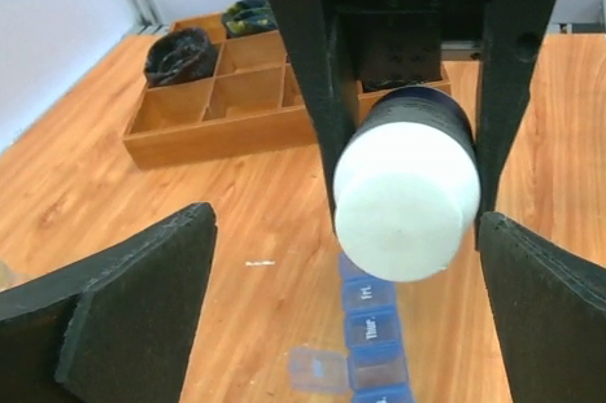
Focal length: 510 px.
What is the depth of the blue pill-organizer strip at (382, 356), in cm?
34.6
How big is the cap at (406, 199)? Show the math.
True span ≈ 5.1 cm
Opposite edges: (406, 122), (406, 281)
Apparent span = 281 - 122 = 159 px
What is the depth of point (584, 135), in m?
0.49
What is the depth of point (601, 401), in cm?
7.3
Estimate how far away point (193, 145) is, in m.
0.54
